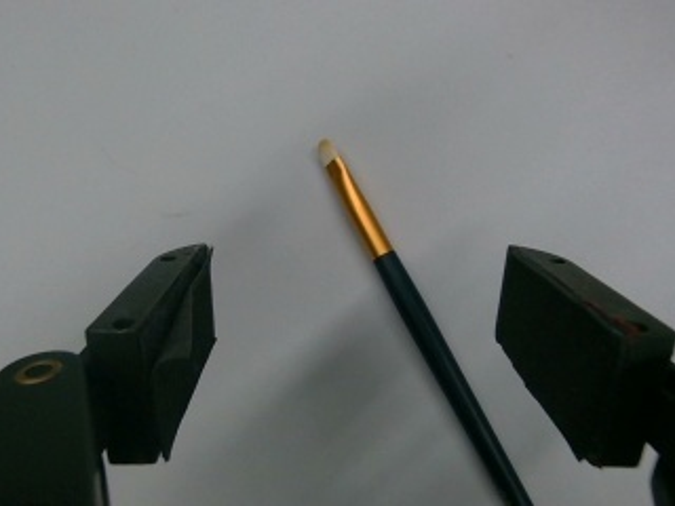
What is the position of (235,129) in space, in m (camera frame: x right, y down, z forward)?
(-0.036, -0.044, 0.161)

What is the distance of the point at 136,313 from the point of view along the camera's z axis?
7.0 centimetres

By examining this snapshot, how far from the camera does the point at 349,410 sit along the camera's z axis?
0.136m

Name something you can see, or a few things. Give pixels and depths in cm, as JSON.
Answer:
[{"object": "brush", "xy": [414, 310], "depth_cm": 13.9}]

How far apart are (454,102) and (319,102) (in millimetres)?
46

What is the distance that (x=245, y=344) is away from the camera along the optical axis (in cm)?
14.3

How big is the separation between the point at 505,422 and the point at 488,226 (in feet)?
0.193

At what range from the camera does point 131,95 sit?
166 millimetres

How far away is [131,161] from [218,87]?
41 millimetres

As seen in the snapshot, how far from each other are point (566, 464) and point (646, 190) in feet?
0.285

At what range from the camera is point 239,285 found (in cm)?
14.7

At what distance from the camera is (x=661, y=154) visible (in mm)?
150

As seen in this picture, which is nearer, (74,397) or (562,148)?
(74,397)

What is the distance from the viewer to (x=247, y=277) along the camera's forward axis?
14.8cm

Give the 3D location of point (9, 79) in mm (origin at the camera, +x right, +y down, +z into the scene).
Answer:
(-129, -68, 171)

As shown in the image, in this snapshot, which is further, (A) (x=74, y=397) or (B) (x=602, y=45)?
(B) (x=602, y=45)

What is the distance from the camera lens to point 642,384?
0.230ft

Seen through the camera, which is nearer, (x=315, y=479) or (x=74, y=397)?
(x=74, y=397)
